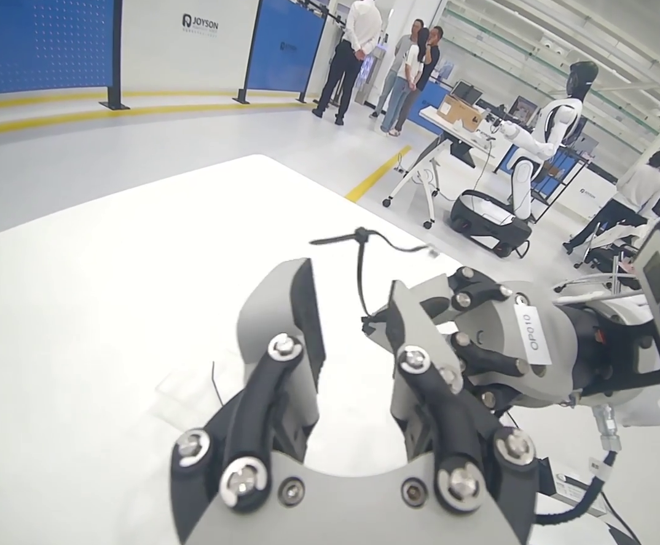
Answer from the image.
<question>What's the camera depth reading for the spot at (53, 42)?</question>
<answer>1.54 m</answer>
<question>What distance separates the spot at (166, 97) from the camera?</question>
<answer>2.39 m</answer>
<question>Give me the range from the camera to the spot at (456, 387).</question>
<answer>0.08 m</answer>
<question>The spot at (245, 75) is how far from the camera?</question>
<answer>2.96 m</answer>
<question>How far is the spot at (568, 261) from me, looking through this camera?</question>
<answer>3.10 m</answer>
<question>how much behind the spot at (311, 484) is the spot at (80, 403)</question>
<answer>0.18 m</answer>
